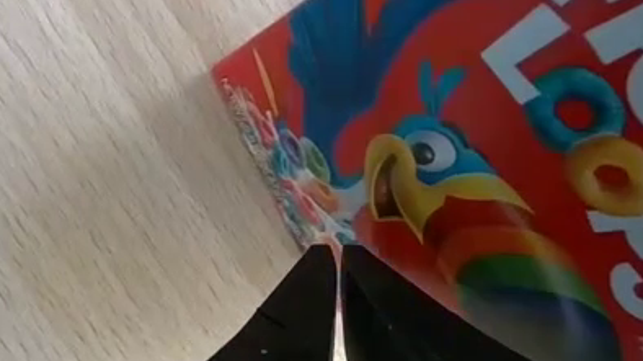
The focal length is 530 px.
does the shelf at (23, 105) sit closer to the lens than point (297, 219) does Answer: Yes.
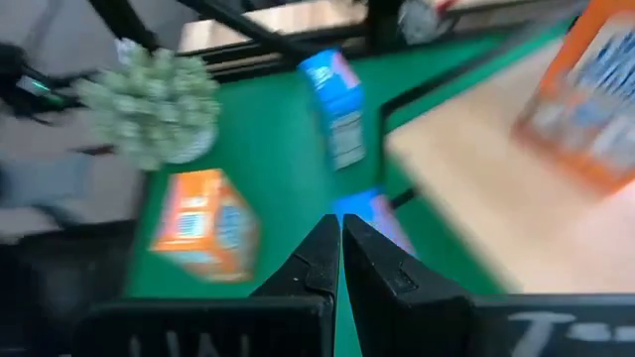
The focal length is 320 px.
does point (447, 249) sit closer to the lens than point (405, 163) does Answer: No.
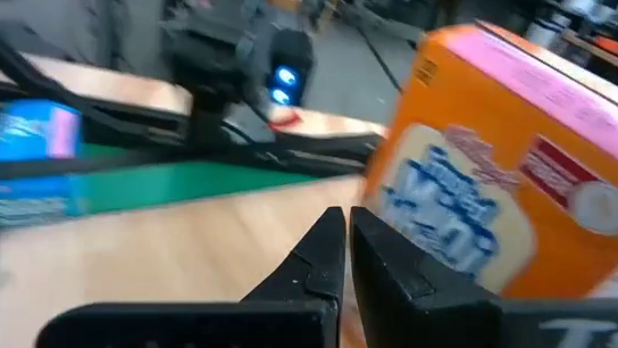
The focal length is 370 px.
does point (509, 213) sit closer to the lens than point (557, 35) does Answer: Yes.
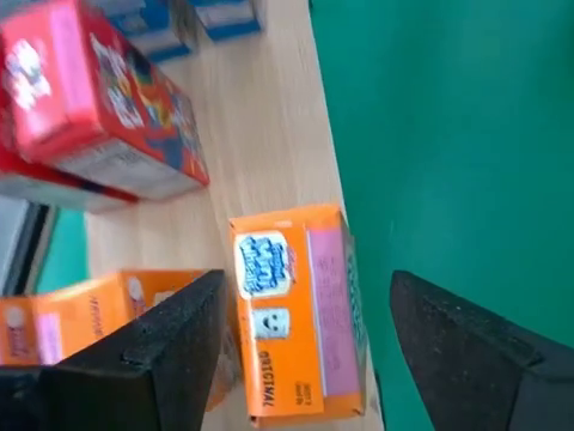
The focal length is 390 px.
does the orange box at (294, 304) sit closer to the lens than point (87, 47) does Answer: Yes.
